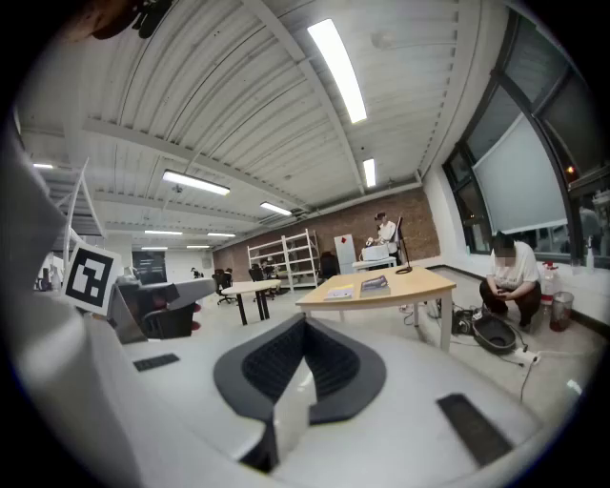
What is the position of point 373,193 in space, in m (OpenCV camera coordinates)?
(2.037, -1.442, 3.881)

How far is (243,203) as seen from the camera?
12.584 ft

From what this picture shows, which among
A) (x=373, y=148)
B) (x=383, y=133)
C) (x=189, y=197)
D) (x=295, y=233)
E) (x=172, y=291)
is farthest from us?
(x=295, y=233)

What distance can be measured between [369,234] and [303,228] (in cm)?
237.0

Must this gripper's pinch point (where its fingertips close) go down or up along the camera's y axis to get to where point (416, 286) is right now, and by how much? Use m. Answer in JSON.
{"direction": "down", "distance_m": 0.204}

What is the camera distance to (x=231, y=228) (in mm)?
5665

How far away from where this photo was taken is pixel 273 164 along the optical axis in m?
2.468

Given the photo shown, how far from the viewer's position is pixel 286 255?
494.0cm

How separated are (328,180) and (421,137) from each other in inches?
89.60

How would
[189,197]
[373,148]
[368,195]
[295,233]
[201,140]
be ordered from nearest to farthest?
[201,140], [373,148], [189,197], [368,195], [295,233]

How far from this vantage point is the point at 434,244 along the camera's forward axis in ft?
10.795

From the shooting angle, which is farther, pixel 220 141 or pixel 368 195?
pixel 368 195

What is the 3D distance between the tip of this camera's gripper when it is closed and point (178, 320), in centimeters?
16.1

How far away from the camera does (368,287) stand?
0.822 m

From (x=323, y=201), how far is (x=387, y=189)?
2.077m

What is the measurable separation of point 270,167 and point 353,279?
7.995 ft

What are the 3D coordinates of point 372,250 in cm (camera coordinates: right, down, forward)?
(126.6, 13.8, 252.1)

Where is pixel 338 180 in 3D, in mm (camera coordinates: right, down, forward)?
(895, -1603, 3476)

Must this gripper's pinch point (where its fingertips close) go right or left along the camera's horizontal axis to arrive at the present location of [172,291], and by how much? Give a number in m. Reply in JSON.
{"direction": "left", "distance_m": 0.145}

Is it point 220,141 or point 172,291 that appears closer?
point 172,291

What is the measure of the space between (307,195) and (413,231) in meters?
3.303

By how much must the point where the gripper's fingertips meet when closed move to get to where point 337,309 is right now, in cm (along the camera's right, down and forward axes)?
(21.6, 35.9, 72.4)

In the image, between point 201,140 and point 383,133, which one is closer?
point 201,140

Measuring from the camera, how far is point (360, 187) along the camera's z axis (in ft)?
11.702

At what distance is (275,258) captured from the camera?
5553 millimetres

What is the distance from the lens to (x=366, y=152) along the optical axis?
2.444 meters

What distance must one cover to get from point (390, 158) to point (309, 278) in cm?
446.9
